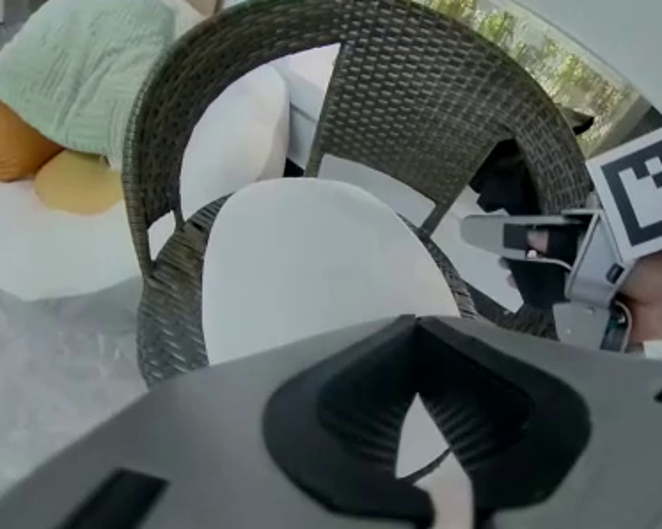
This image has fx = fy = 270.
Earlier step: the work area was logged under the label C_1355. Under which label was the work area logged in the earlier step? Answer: C_1355
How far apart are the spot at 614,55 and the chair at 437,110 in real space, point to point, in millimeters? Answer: 529
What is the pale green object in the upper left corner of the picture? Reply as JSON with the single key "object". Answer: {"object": "pillow"}
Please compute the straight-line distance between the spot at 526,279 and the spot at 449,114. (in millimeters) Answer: 280
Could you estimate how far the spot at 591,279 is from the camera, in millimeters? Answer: 110
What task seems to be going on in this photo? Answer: Someone seems to be using hand-held grippers to handle something at a seat with a pale round cushion.
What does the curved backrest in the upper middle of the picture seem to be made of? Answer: Dark woven wicker or rattan
